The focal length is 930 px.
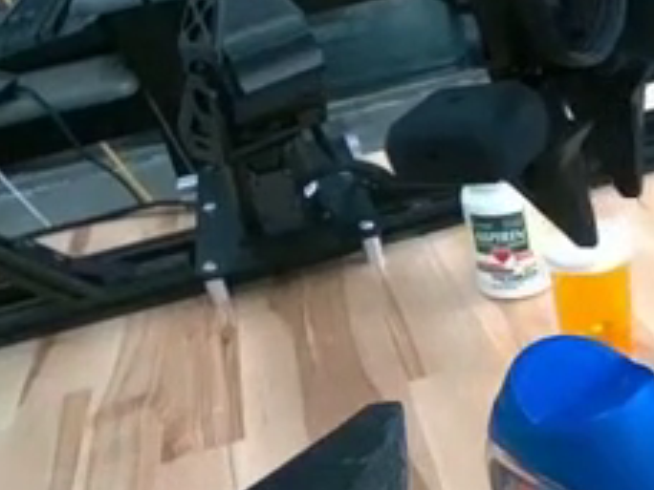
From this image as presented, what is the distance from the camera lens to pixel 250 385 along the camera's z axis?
20.77 inches

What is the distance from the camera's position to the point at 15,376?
1.975ft

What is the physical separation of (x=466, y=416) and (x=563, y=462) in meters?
0.22

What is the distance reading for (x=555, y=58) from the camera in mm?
347

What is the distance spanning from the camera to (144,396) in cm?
54.4

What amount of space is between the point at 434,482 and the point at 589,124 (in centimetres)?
17.2

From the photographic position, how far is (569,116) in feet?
1.21

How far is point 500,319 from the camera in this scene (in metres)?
0.52

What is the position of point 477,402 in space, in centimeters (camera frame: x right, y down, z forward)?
(7.6, 7.9, 45.7)

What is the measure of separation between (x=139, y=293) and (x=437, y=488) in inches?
11.61

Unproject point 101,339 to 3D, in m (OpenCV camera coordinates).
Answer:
(-0.137, 0.060, 0.621)

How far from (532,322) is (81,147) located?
22.73 inches

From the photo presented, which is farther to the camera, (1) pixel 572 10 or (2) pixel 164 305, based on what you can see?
(2) pixel 164 305

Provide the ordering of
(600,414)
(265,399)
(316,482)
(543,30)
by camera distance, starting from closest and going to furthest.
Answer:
1. (316,482)
2. (600,414)
3. (543,30)
4. (265,399)

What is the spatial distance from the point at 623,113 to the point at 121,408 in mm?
318

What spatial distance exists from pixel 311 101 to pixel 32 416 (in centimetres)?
24.7

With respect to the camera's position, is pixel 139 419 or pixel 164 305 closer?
pixel 139 419

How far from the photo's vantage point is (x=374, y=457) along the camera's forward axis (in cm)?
8.8

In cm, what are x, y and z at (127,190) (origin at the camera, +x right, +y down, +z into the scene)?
(-16.8, -4.7, 86.8)

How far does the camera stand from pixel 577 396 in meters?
0.23

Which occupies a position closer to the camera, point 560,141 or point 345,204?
point 560,141

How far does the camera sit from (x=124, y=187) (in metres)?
0.88

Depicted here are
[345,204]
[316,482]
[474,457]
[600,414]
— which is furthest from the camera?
[345,204]
